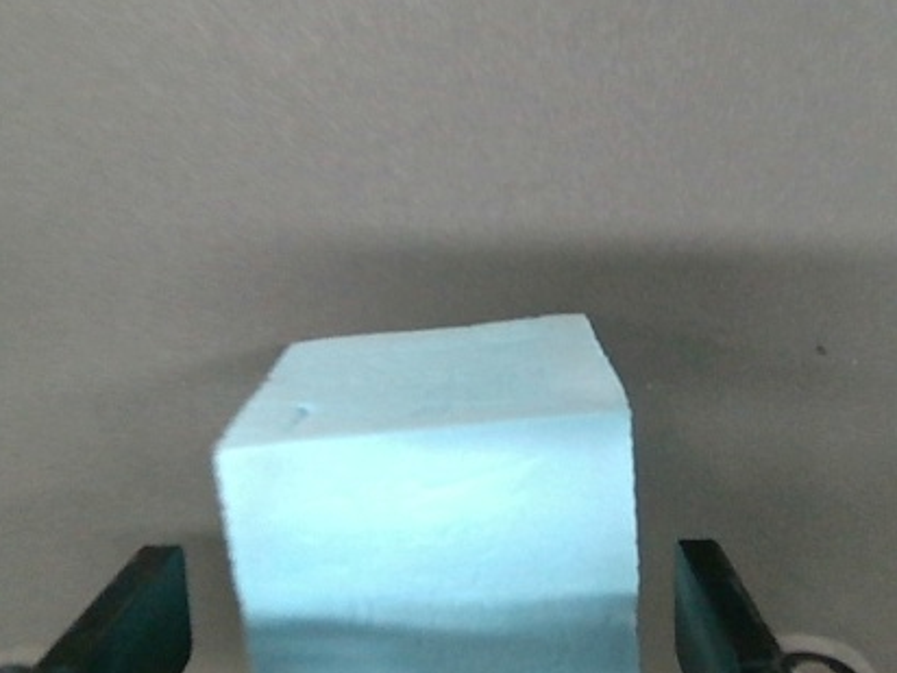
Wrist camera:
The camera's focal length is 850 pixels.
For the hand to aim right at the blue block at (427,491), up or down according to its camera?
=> Up
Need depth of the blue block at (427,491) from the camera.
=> 0.118m
